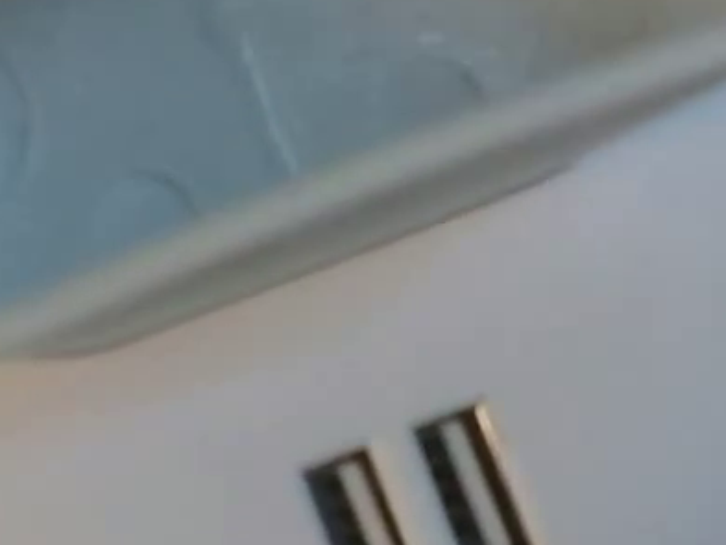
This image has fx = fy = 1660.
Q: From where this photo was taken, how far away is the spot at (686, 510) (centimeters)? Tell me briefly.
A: Estimated at 12.0 cm.
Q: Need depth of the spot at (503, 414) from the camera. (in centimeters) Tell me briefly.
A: Depth: 11.9 cm.
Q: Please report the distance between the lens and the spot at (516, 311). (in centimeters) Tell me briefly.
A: 11.9 cm.
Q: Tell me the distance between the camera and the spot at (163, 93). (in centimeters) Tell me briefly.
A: The depth is 12.1 cm.
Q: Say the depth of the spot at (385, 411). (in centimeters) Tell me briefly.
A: About 11.8 cm from the camera.
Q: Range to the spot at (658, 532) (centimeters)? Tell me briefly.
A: Roughly 12.0 cm.
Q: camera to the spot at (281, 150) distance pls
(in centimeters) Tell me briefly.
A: 12.2 cm.
